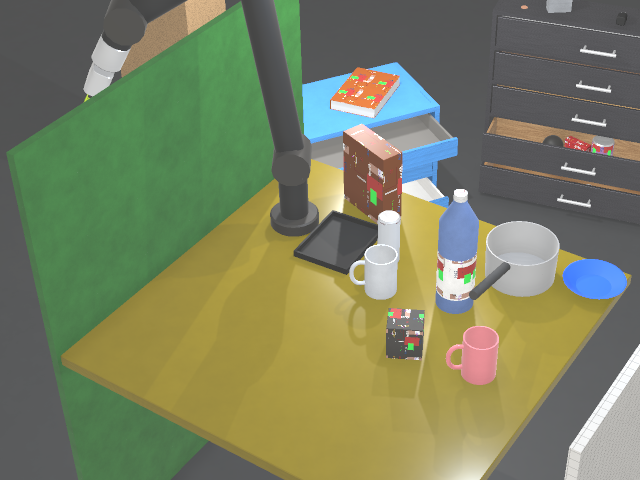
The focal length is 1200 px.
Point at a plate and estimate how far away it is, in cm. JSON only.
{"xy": [594, 279], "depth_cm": 284.5}
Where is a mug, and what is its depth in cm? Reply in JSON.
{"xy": [378, 272], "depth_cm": 276.2}
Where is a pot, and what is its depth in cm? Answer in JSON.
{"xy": [520, 251], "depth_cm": 293.0}
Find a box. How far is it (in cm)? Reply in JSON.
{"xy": [405, 334], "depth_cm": 260.5}
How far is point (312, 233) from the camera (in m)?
2.991
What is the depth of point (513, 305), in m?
2.784
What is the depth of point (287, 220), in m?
3.005
